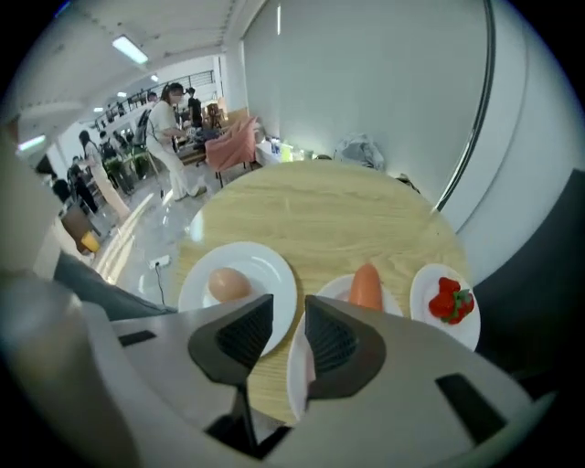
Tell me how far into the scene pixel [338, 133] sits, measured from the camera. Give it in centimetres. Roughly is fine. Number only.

82

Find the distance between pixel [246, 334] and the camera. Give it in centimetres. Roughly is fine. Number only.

7

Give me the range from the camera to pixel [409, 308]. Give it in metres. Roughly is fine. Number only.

0.13

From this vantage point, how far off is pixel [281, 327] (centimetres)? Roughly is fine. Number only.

13

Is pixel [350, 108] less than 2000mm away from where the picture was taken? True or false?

True

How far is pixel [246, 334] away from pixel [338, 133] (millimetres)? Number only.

1108

